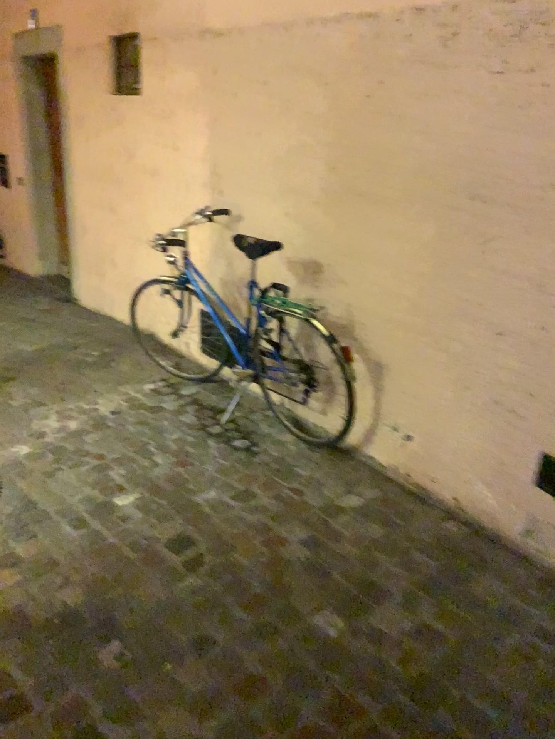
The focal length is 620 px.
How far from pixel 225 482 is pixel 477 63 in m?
1.77

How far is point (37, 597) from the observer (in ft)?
6.00

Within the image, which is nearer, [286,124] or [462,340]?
[462,340]

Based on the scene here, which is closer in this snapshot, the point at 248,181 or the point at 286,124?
the point at 286,124

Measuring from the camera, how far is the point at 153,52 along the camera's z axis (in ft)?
12.6

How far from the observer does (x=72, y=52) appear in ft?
14.8

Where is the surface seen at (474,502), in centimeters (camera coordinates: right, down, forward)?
(72, 51, 224)

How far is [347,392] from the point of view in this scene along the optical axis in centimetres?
281

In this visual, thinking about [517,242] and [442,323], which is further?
[442,323]

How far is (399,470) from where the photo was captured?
2.59m

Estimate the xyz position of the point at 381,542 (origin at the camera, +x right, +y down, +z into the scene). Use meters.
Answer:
(0.37, 0.63, 2.15)

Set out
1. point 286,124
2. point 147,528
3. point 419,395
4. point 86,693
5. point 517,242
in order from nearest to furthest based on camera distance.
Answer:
point 86,693 → point 517,242 → point 147,528 → point 419,395 → point 286,124

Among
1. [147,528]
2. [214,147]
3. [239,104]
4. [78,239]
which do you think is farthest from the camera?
[78,239]

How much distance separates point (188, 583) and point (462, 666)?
0.83 meters

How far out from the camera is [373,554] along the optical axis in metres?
2.09

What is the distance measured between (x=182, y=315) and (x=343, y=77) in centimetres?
182

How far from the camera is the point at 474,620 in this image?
70.8 inches

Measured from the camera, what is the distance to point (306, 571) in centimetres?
198

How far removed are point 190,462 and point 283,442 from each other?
48cm

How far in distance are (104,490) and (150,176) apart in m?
2.45

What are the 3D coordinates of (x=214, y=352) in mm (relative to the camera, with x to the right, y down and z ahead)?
(-394, -58, 3887)

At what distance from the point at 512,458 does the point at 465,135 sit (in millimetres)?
1099

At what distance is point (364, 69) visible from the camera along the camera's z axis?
2371 mm
